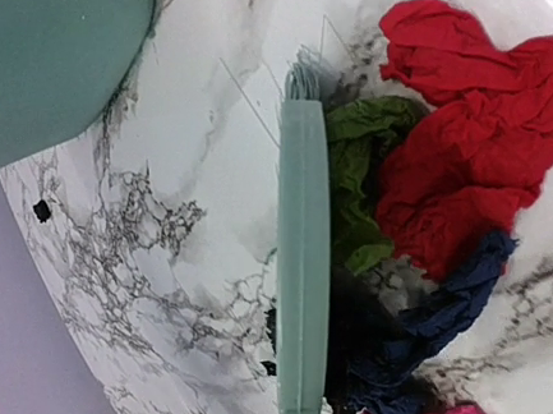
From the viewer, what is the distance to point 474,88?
112 mm

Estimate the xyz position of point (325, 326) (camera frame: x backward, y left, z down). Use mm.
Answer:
(-79, -9, 22)

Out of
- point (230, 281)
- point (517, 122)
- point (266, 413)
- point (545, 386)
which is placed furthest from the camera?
point (266, 413)

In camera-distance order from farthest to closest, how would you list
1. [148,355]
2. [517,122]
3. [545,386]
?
[148,355] → [545,386] → [517,122]

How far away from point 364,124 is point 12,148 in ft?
0.678

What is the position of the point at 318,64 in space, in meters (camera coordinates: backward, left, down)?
(-0.156, -0.015, -0.052)

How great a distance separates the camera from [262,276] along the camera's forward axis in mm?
225

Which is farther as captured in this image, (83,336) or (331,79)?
(83,336)

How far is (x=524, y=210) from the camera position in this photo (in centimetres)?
12.1

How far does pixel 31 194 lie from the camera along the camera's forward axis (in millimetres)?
516

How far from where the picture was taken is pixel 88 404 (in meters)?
0.683

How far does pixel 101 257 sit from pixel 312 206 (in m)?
0.358

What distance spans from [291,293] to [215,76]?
0.145m

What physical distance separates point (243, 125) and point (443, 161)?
9.9 centimetres

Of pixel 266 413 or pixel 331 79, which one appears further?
pixel 266 413

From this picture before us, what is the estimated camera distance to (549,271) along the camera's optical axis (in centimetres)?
12.1

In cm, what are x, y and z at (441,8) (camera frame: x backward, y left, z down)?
(-11.4, -4.8, -5.8)

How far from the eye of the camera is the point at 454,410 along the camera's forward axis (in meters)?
0.162

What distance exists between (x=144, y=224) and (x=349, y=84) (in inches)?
7.73

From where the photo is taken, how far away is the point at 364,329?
6.80 inches

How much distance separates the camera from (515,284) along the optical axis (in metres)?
0.131

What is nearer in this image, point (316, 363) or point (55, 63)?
point (316, 363)

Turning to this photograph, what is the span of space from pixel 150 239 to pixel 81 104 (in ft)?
0.357
